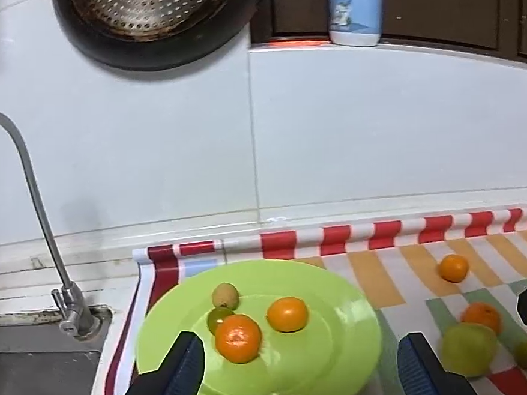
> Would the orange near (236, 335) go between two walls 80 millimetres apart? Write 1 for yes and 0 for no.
1
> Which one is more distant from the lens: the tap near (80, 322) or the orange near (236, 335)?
the tap
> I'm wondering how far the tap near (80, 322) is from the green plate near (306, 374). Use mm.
approx. 257 millimetres
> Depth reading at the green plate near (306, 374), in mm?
approx. 295 millimetres
